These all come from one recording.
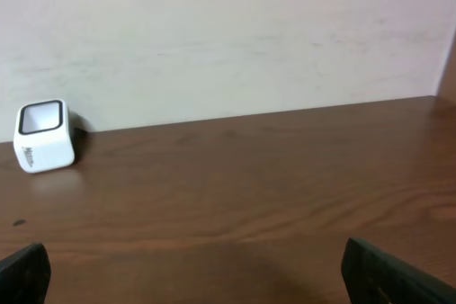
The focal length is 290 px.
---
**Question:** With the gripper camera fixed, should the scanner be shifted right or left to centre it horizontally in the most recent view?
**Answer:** Right.

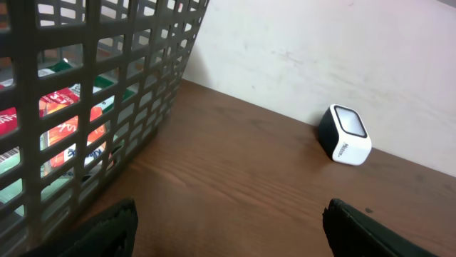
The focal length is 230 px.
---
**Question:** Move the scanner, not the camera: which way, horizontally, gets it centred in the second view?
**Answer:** Left.

